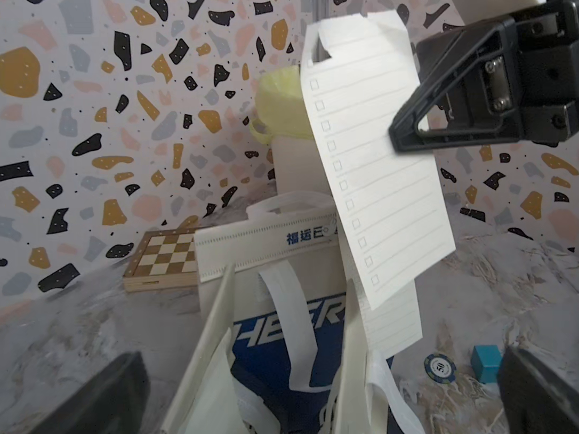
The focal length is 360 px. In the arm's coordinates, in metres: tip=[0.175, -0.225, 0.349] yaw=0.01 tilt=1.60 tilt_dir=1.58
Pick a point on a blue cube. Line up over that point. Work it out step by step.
Blue cube: pixel (484, 353)
Spot straight below the gripper: below the picture
Offset right in the picture ~ 0.199 m
Offset up in the picture ~ 0.248 m
Picture right, in the arm's axes = (cos(yaw), sin(yaw)) = (cos(0.01), sin(0.01)) = (1.000, 0.010)
Picture up, in the arm's axes = (-sin(yaw), cos(yaw)) = (-0.010, 1.000)
Move = offset right * picture right + offset up * picture up = 0.199 * (1.000, 0.010) + 0.248 * (-0.010, 1.000) = (0.197, 0.250) m
New position = tip + move = (0.175, -0.225) + (0.197, 0.250) = (0.372, 0.025) m
Length of the move = sqrt(0.197**2 + 0.250**2) = 0.318 m
Already lined up (within 0.02 m)? 0.318 >= 0.02, so no
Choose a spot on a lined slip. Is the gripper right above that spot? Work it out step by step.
Lined slip: pixel (385, 186)
Spot straight below the gripper: below the picture
Offset right in the picture ~ 0.032 m
Offset up in the picture ~ 0.099 m
Picture right, in the arm's axes = (cos(yaw), sin(yaw)) = (cos(0.01), sin(0.01)) = (1.000, 0.010)
Picture up, in the arm's axes = (-sin(yaw), cos(yaw)) = (-0.010, 1.000)
Move = offset right * picture right + offset up * picture up = 0.032 * (1.000, 0.010) + 0.099 * (-0.010, 1.000) = (0.031, 0.099) m
New position = tip + move = (0.175, -0.225) + (0.031, 0.099) = (0.206, -0.126) m
Length of the move = sqrt(0.031**2 + 0.099**2) = 0.104 m
Lined up (within 0.02 m)? 0.104 >= 0.02, so no
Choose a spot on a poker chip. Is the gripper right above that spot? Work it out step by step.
Poker chip: pixel (438, 364)
Spot straight below the gripper: below the picture
Offset right in the picture ~ 0.148 m
Offset up in the picture ~ 0.255 m
Picture right, in the arm's axes = (cos(yaw), sin(yaw)) = (cos(0.01), sin(0.01)) = (1.000, 0.010)
Picture up, in the arm's axes = (-sin(yaw), cos(yaw)) = (-0.010, 1.000)
Move = offset right * picture right + offset up * picture up = 0.148 * (1.000, 0.010) + 0.255 * (-0.010, 1.000) = (0.145, 0.256) m
New position = tip + move = (0.175, -0.225) + (0.145, 0.256) = (0.320, 0.031) m
Length of the move = sqrt(0.145**2 + 0.256**2) = 0.294 m
Lined up (within 0.02 m)? 0.294 >= 0.02, so no
